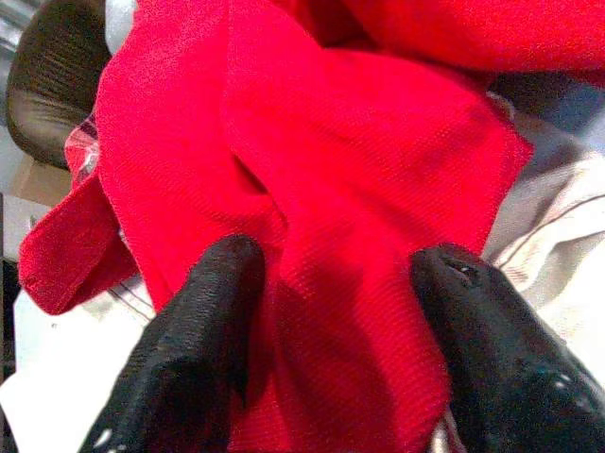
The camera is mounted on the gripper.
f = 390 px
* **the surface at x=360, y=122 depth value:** 10.8 cm
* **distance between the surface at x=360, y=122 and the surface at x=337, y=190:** 2.1 cm
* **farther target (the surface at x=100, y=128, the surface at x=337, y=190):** the surface at x=100, y=128
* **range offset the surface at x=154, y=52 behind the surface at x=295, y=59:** 2.6 cm
